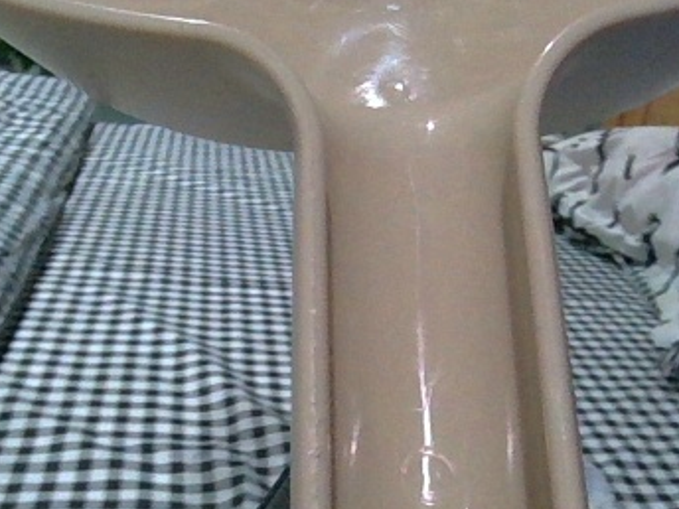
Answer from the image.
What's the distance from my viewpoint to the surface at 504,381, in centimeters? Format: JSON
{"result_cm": 8.9}
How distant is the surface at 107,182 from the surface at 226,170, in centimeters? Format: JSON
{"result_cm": 20.8}
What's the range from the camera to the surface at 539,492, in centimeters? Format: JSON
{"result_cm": 7.8}
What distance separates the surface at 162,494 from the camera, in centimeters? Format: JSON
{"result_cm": 51.3}
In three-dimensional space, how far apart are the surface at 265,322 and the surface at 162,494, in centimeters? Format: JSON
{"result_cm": 29.1}
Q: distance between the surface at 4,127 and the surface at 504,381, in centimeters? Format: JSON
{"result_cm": 104.8}
